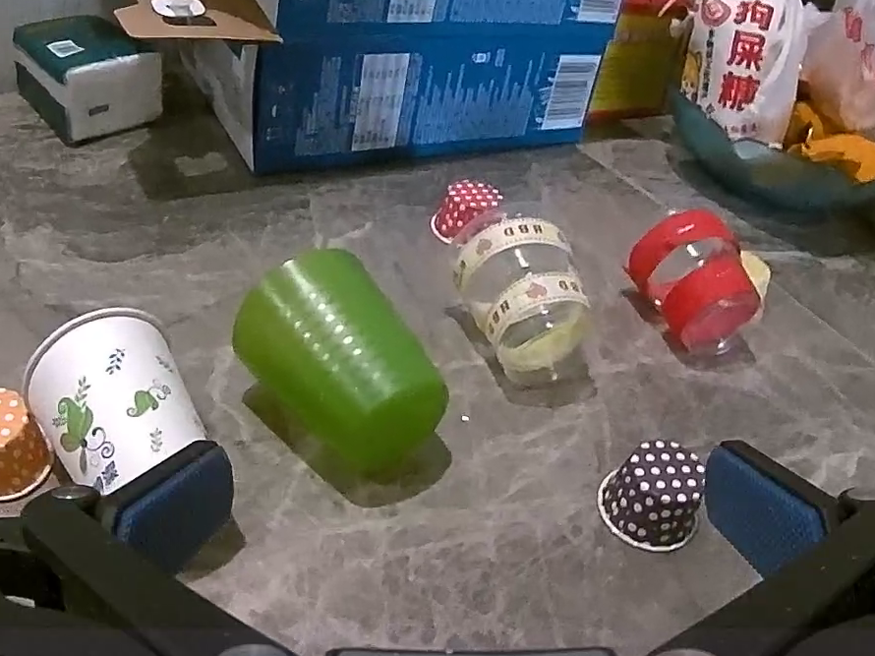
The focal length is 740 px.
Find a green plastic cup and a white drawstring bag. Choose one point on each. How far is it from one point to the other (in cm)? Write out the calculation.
Green plastic cup: at (336, 359), depth ≈ 29.5 cm
White drawstring bag: at (746, 55), depth ≈ 55.4 cm
Offset in the image plane ≈ 35.6 cm
Depth offset = 55.4 − 29.5 = 25.9 cm
Distance = √(offset in the image plane² + depth offset²) = √(35.6² + 25.9²) = 44.0 cm
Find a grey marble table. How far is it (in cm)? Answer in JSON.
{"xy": [368, 526], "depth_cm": 29.5}
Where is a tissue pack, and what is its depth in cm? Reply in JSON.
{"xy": [85, 80], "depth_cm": 48.3}
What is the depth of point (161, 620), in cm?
6.4
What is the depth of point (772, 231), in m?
0.59
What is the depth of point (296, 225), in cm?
46.9
